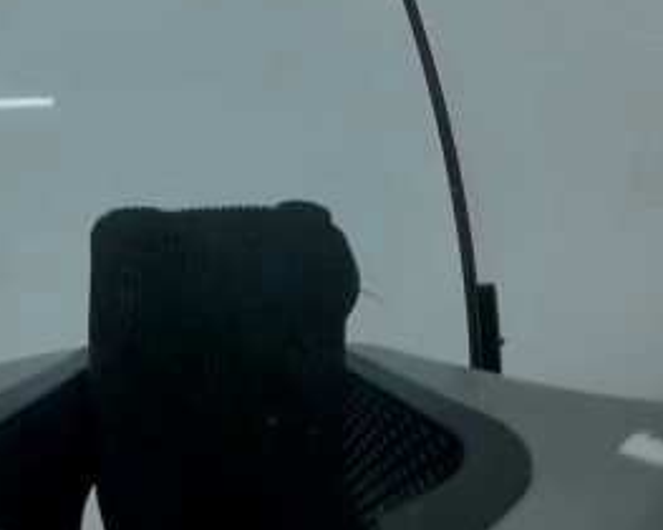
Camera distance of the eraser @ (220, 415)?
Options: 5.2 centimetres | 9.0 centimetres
9.0 centimetres
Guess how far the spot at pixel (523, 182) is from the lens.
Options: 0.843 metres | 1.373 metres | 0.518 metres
0.843 metres
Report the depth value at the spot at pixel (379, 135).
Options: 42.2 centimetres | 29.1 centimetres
29.1 centimetres
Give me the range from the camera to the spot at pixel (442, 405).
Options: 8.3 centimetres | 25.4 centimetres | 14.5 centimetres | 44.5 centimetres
8.3 centimetres
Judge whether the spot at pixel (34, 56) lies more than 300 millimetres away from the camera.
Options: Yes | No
No
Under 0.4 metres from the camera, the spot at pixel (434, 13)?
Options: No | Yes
No
